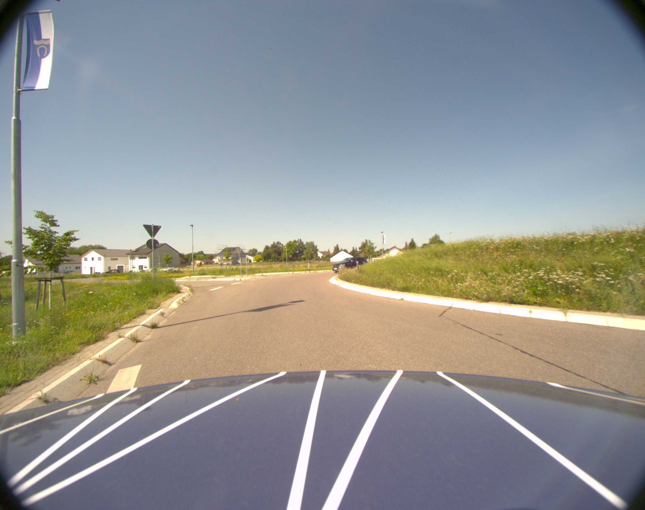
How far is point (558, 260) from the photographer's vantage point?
25.8ft

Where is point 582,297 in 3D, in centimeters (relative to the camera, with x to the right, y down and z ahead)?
(563, 88, 492)

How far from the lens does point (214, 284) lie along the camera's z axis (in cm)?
1683

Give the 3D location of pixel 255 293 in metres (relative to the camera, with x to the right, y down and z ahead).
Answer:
(-3.28, 1.73, 10.85)

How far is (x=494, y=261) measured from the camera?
822cm

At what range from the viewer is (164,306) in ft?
25.4

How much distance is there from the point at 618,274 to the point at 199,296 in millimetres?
14267

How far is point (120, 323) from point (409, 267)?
987 centimetres

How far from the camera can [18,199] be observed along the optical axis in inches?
160

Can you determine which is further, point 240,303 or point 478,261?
point 478,261

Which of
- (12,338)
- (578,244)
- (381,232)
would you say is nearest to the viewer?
(12,338)

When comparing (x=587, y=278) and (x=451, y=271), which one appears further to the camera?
(x=451, y=271)

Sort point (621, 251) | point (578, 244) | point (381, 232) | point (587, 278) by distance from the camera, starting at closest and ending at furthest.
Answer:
point (587, 278)
point (621, 251)
point (578, 244)
point (381, 232)

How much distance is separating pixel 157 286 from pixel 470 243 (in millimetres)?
16202

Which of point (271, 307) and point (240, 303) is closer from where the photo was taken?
point (271, 307)

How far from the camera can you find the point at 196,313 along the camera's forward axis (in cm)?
725

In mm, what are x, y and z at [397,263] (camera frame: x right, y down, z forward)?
(3950, 323, 12096)

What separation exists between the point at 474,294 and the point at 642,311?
263cm

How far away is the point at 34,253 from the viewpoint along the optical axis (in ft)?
29.8

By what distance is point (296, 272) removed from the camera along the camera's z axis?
27.1 meters

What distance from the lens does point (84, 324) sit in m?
5.52

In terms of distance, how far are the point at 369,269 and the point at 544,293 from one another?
8.17 meters

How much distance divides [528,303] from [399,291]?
345cm
